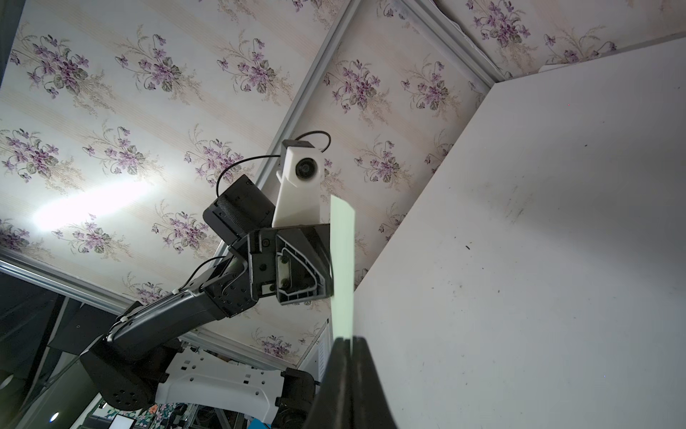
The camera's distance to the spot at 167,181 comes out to 61.9 centimetres.
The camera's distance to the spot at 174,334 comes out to 35.3 centimetres.
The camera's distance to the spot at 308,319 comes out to 78.6 centimetres.
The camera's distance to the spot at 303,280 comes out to 21.9 centimetres.
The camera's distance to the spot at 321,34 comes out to 56.9 centimetres.
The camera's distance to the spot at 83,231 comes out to 62.5 centimetres.
